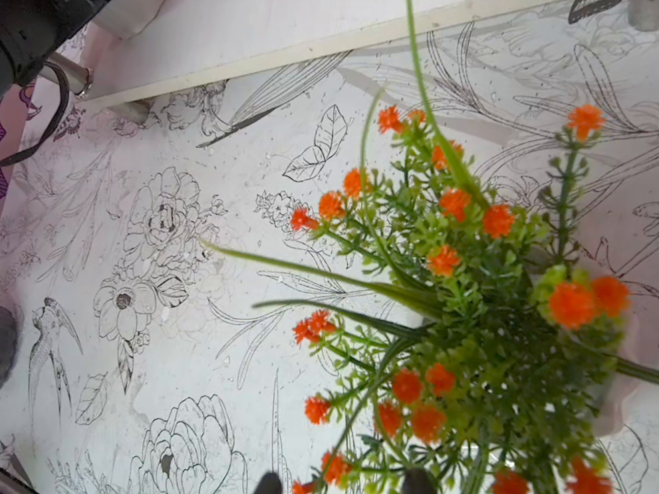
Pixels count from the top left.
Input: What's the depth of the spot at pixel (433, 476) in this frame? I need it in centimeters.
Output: 11.3cm
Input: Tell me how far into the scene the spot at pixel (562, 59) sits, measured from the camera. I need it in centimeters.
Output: 26.1cm
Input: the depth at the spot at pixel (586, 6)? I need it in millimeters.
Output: 260mm
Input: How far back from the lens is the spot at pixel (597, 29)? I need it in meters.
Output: 0.254m
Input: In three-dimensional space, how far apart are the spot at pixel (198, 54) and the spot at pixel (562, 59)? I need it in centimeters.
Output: 25.8cm
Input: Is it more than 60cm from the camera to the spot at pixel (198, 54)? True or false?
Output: false
